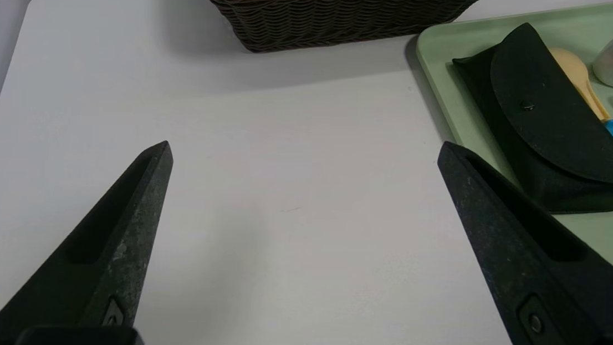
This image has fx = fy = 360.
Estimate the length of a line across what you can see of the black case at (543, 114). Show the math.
Real size ≈ 15.7 cm
Endpoints: (503, 41), (597, 211)
Size in pixels = √((597 − 503)² + (211 − 41)²) = 194 px
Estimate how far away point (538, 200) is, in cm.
26.9
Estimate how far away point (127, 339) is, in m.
0.06
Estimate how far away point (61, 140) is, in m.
0.34
